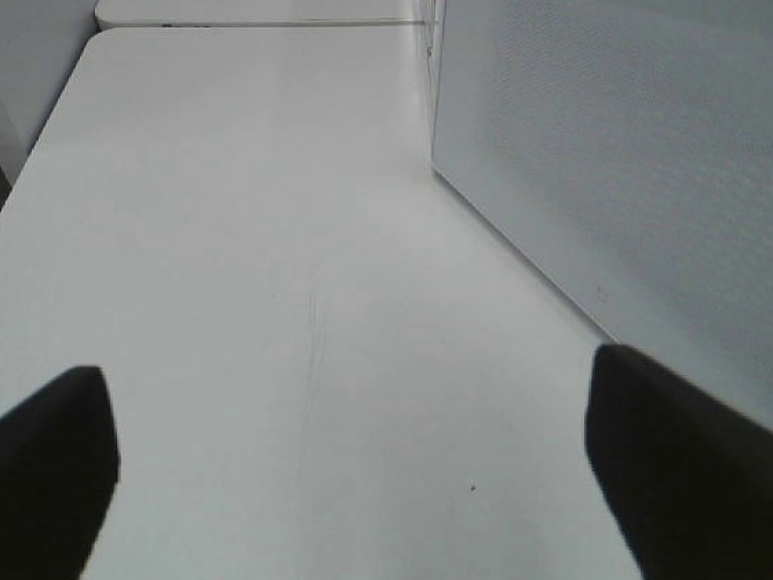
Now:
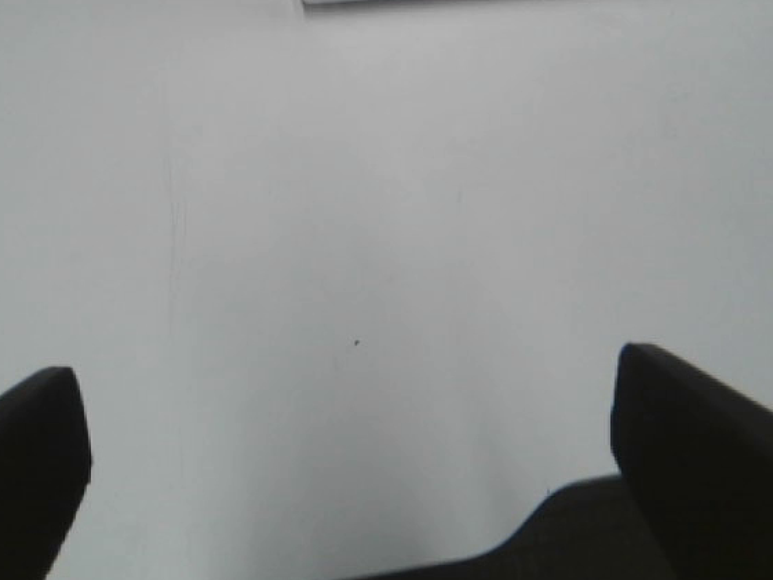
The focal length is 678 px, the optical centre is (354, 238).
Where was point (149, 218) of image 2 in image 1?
[291, 341]
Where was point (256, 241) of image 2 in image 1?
[383, 373]
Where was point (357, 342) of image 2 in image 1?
[473, 488]
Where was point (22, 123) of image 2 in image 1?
[198, 249]
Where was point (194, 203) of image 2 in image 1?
[331, 332]
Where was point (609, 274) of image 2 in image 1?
hidden
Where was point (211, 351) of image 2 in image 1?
[332, 471]
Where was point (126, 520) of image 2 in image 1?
out of view
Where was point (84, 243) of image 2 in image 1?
[234, 356]
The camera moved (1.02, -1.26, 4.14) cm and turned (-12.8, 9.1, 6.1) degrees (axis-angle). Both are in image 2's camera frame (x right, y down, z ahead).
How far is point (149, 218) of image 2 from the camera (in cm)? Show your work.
Same point in image 1: (291, 341)
Lens distortion: small
Corrected for the turn = (291, 341) rotated by (12.8, -9.1, -6.1) degrees = (184, 201)
Parallax in x = 184 - 149 = 35 px
Pixels from centre = 184 - 354 = -170 px
Depth = (focal length × move right - pixels from centre × move ahead) / parallax = (678 × 1.02 - (-170) × 4.14) / 35 = (691.56 - (-703.8)) / 35 = 1395.36 / 35 = 39.9 cm
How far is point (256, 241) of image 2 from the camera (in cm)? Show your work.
Same point in image 1: (383, 373)
Lens distortion: small
Corrected for the turn = (383, 373) rotated by (12.8, -9.1, -6.1) degrees = (281, 222)
Parallax in x = 281 - 256 = 25 px
Pixels from centre = 281 - 354 = -73 px
Depth = (focal length × move right - pixels from centre × move ahead) / parallax = (678 × 1.02 - (-73) × 4.14) / 25 = (691.56 - (-302.22)) / 25 = 993.78 / 25 = 39.8 cm
